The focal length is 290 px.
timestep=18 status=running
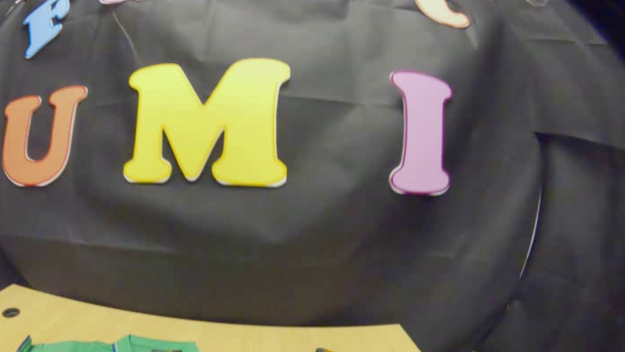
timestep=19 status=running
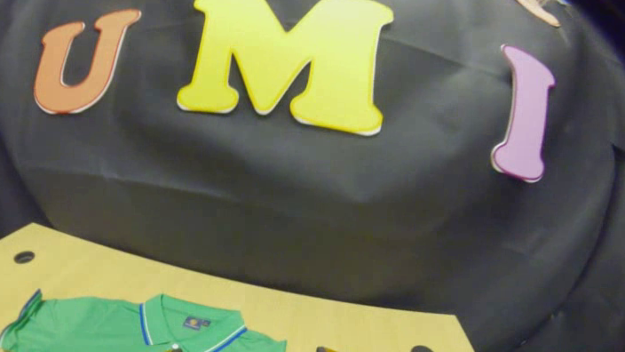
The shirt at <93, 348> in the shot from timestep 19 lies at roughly 0.23 m from the camera.
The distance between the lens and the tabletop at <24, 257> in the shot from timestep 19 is 0.36 m.
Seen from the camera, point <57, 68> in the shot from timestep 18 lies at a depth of 0.47 m.
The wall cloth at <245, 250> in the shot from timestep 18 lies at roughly 0.55 m from the camera.
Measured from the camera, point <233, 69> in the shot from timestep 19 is 0.45 m away.
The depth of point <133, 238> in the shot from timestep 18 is 0.51 m.
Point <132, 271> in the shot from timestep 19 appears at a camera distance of 0.45 m.
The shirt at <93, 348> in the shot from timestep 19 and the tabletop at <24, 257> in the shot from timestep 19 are 0.37 m apart.
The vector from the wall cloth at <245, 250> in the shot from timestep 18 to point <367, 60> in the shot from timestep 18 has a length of 0.55 m.
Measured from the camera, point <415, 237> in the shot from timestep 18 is 0.59 m away.
